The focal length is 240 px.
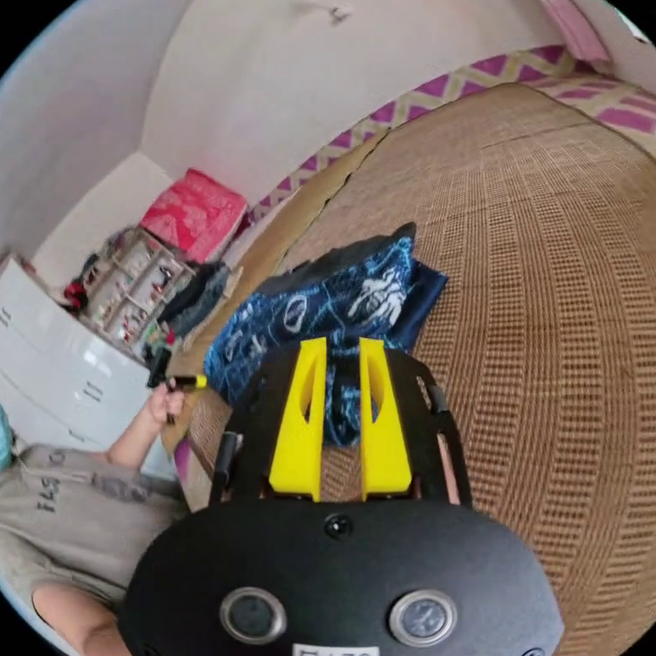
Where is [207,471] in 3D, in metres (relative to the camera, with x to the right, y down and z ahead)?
(-0.228, 0.258, 0.362)

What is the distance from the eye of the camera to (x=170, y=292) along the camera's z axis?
250.4 cm

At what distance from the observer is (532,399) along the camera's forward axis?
128mm

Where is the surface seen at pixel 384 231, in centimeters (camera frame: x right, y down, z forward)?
(10.3, -18.1, 42.3)

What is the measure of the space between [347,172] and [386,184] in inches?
22.63

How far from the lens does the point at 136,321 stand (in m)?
2.27

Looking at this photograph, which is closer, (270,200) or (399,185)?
(399,185)

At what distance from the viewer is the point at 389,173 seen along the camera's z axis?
2.128 feet

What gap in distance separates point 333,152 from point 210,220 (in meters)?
1.55

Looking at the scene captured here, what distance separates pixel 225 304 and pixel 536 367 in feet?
3.39

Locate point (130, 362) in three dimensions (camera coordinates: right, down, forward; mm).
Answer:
(-1872, 288, 1826)

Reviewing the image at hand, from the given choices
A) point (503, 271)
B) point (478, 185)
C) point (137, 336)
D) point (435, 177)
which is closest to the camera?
point (503, 271)

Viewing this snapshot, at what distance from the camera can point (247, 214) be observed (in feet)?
8.78

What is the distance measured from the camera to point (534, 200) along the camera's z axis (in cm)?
21.2

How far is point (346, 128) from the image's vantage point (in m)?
1.49

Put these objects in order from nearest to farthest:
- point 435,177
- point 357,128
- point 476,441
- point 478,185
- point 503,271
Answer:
1. point 476,441
2. point 503,271
3. point 478,185
4. point 435,177
5. point 357,128

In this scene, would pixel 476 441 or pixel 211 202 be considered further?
pixel 211 202

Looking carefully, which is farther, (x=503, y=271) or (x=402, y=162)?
(x=402, y=162)

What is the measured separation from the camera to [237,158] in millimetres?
2060

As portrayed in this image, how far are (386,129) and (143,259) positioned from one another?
285.2 cm

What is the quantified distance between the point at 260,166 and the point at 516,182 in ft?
8.21

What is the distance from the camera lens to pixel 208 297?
971 mm

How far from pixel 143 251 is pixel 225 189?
1234mm
